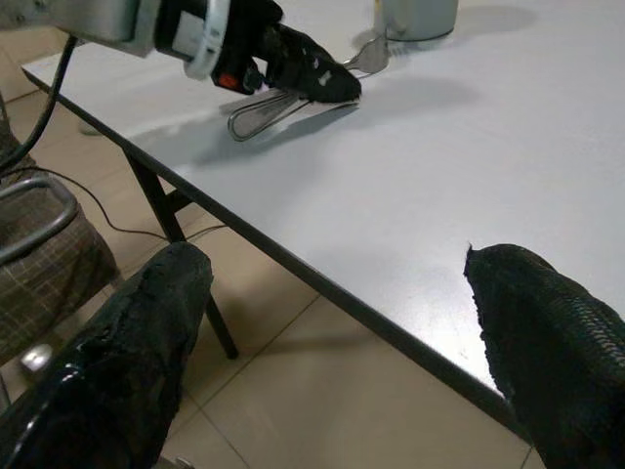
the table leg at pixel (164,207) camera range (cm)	61.9
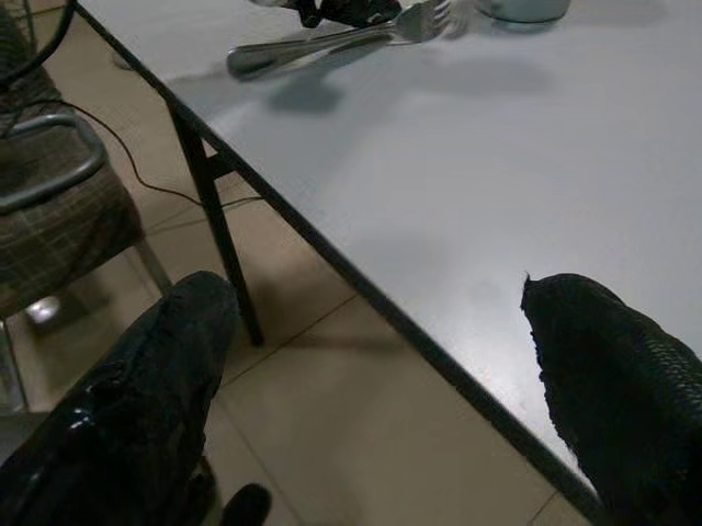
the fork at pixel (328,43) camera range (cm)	34.4
